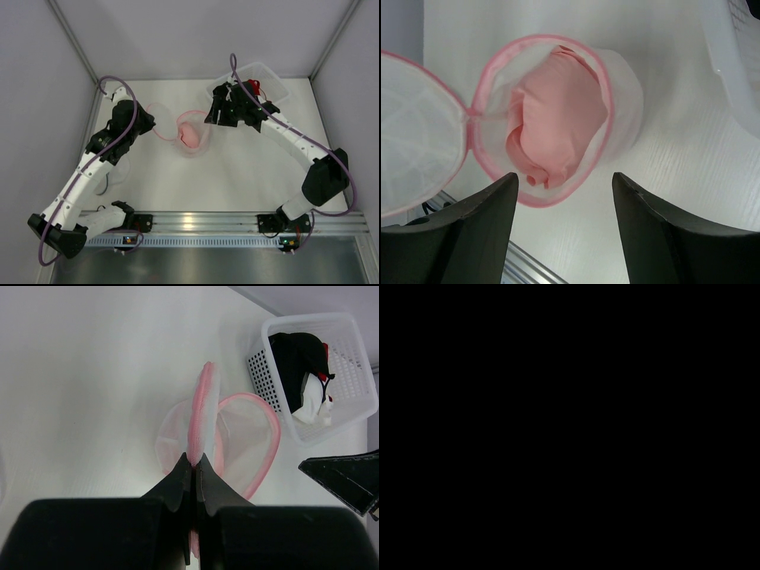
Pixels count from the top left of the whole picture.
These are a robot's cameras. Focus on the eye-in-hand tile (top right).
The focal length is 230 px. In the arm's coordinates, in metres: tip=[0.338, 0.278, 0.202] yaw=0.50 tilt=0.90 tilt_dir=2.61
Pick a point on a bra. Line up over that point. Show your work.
Bra: at (555, 118)
Going straight down, the gripper lands at: (642, 144)
Error right in the picture ≈ -0.070 m
Error up in the picture ≈ 0.034 m
Picture right, in the arm's axes = (cos(yaw), sin(yaw)) = (cos(0.50), sin(0.50)) = (0.878, 0.479)
Picture up, in the arm's axes = (-sin(yaw), cos(yaw)) = (-0.479, 0.878)
Move = error right * picture right + error up * picture up = -0.070 * (0.878, 0.479) + 0.034 * (-0.479, 0.878) = (-0.078, -0.004) m
Target = tip + move = (0.338, 0.278) + (-0.078, -0.004) = (0.260, 0.274) m
Length of the move = sqrt((-0.078)^2 + (-0.004)^2) = 0.078 m
Lined up before moving (within 0.02 m)? 0.078 >= 0.02, so no
